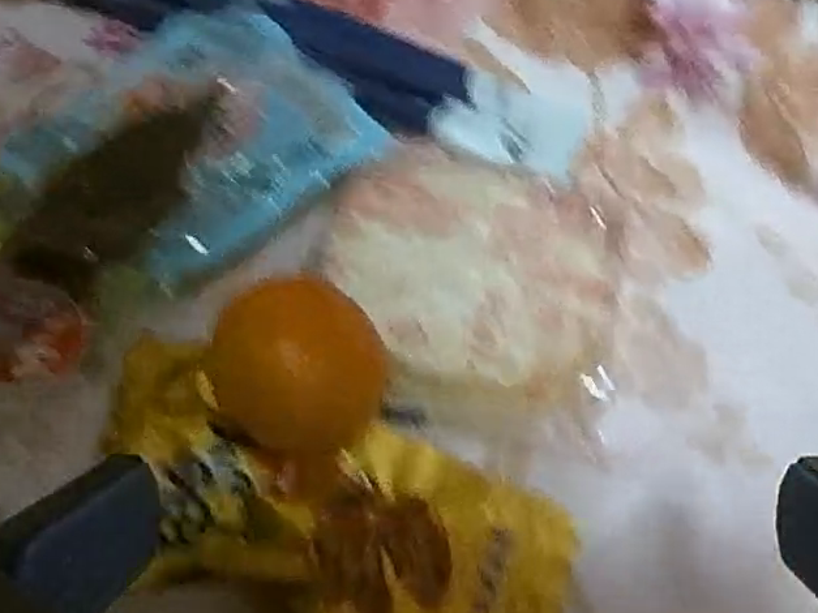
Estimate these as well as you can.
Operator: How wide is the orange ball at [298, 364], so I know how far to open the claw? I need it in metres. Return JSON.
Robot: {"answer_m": 0.035}
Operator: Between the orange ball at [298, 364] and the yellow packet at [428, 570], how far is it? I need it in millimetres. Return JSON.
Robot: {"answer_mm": 47}
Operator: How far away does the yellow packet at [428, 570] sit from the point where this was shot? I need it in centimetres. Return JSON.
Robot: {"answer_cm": 17.8}
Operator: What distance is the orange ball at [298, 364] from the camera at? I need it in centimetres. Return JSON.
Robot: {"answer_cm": 17.2}
